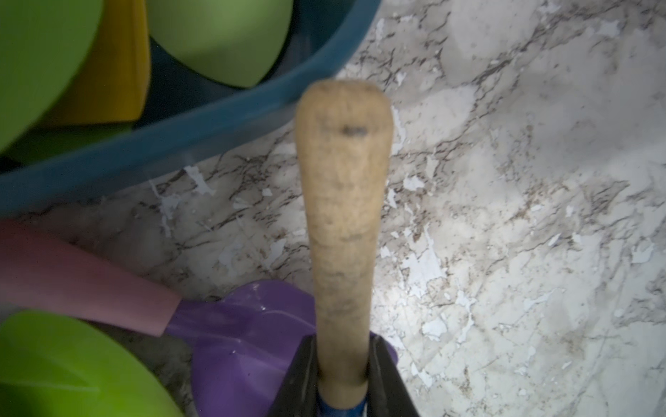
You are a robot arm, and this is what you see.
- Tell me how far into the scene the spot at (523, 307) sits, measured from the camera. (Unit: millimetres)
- Maybe 159 millimetres.
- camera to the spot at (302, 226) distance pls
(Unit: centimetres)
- Depth: 12.7 centimetres.
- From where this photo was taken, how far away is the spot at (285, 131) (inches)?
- Roughly 4.9 inches from the viewpoint.
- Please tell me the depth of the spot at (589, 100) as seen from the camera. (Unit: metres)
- 0.164 metres from the camera.
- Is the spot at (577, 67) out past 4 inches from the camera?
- Yes
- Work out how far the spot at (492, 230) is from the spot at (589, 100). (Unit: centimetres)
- Somewhere around 11.6 centimetres.
